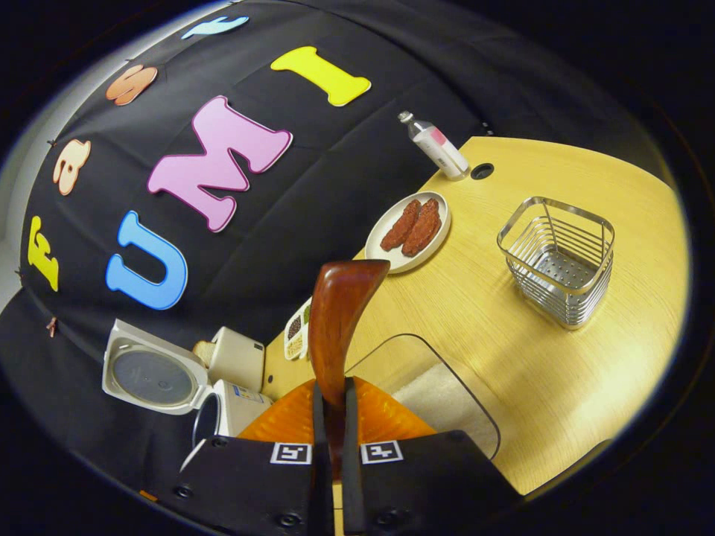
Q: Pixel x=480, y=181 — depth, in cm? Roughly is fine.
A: About 38 cm.
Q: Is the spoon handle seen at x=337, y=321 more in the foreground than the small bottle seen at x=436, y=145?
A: Yes.
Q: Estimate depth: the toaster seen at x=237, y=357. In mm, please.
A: About 523 mm.
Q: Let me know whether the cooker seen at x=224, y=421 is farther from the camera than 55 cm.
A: No.
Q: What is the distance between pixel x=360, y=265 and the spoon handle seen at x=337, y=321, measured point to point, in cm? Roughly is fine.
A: About 3 cm.
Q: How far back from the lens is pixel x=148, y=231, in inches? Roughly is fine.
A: About 19 in.
